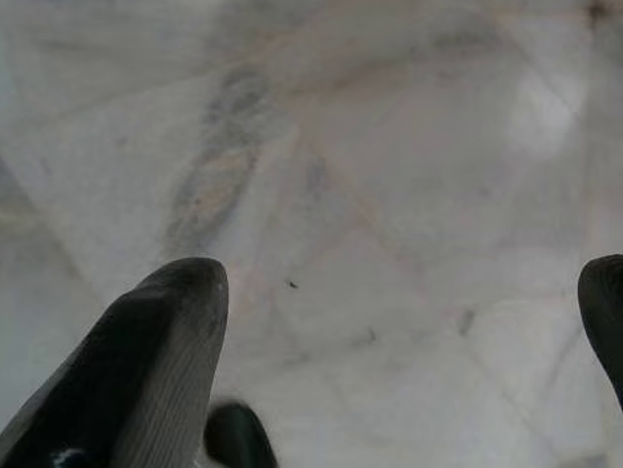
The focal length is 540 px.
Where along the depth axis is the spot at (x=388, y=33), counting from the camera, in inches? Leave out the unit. 30.9
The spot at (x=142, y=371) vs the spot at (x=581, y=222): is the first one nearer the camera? yes
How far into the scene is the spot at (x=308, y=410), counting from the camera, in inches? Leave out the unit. 25.9
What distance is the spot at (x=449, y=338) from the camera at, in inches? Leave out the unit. 26.6
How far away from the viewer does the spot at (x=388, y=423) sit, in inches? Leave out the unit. 25.9
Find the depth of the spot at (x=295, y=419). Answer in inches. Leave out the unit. 25.8
